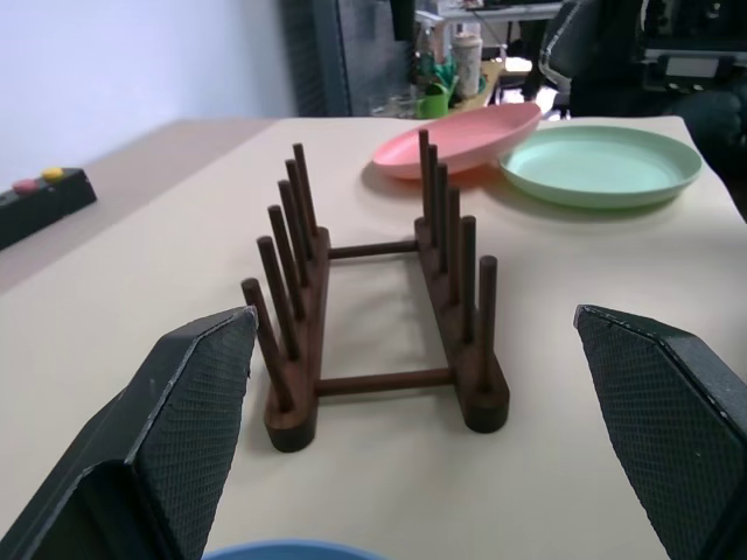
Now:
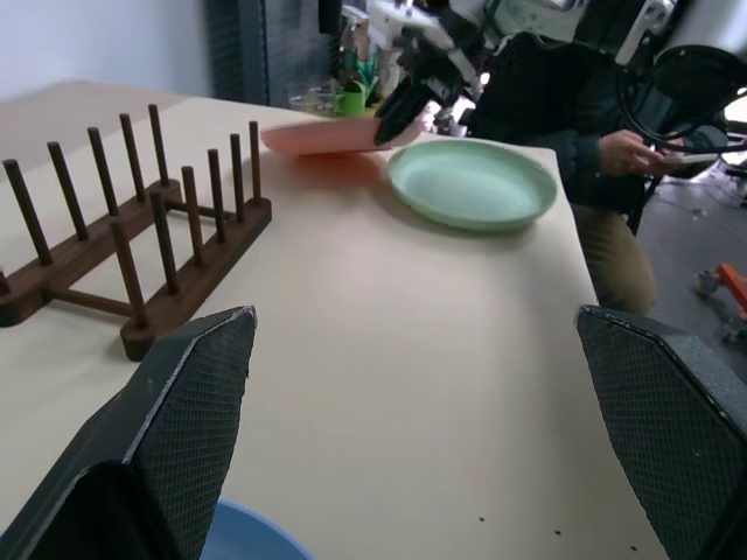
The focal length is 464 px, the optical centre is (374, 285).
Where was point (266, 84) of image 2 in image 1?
[348, 100]
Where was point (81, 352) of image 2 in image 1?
hidden
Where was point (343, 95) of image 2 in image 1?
[425, 99]
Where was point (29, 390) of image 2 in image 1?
hidden
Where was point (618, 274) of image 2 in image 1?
out of view
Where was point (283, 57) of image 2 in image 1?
[362, 71]
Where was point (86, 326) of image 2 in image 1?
hidden
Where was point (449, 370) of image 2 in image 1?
hidden
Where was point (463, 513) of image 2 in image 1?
out of view
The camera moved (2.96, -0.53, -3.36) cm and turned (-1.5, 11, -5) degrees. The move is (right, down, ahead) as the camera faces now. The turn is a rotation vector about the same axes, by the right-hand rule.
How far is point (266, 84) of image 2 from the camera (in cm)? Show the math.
Same point in image 1: (348, 100)
Lens distortion: small
Corrected for the turn = (348, 100) rotated by (1.5, -11, 5) degrees = (274, 75)
Parallax in y = 75 - 84 = -9 px, too small to triangulate
Estimated depth ≈ 114.2 cm
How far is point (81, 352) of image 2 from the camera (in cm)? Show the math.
Same point in image 1: hidden, so can't triangulate
Estimated depth ≈ 29.5 cm
